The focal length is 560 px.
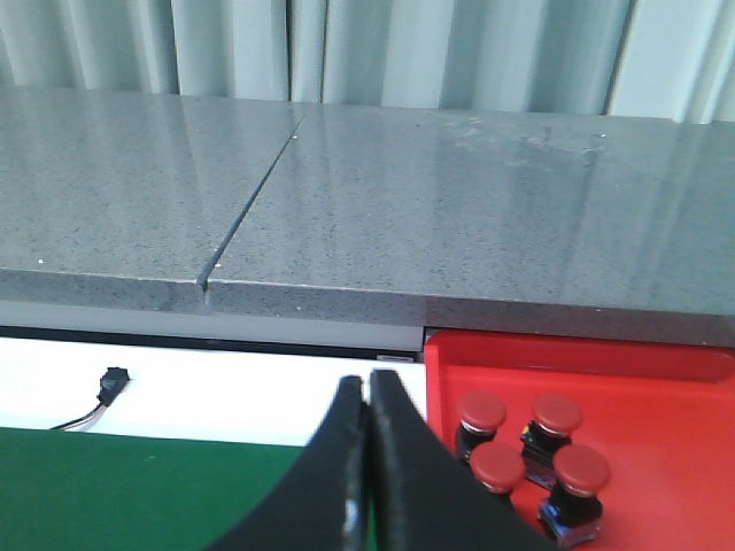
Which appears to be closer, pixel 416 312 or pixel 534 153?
pixel 416 312

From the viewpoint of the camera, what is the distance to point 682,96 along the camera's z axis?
1025 millimetres

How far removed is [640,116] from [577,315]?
688 mm

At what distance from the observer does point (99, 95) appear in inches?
42.36

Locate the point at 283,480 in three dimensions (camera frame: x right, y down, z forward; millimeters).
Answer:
(-11, 29, 77)

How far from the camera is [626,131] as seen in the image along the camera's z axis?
0.982 meters

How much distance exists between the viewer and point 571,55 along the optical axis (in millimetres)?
1050

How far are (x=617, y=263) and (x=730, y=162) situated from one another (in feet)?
1.391

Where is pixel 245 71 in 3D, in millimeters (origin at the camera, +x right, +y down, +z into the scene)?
(-226, -363, 1082)

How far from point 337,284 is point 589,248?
287 mm

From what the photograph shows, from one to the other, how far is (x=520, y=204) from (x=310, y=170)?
292 millimetres

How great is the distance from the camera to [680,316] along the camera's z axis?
0.531 meters

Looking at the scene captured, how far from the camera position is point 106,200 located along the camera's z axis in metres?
0.696

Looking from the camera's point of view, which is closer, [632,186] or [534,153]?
[632,186]

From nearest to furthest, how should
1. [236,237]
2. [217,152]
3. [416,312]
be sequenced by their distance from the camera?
1. [416,312]
2. [236,237]
3. [217,152]

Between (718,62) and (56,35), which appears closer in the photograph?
(718,62)

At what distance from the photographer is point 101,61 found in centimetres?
110.6

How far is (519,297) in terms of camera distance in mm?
541

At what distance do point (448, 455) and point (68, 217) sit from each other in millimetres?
677

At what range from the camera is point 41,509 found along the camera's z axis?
1.218 ft

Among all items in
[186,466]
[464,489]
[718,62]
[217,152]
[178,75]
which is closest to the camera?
[464,489]

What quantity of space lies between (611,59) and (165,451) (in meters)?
0.993

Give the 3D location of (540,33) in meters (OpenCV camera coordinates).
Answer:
(0.316, -0.410, 1.022)
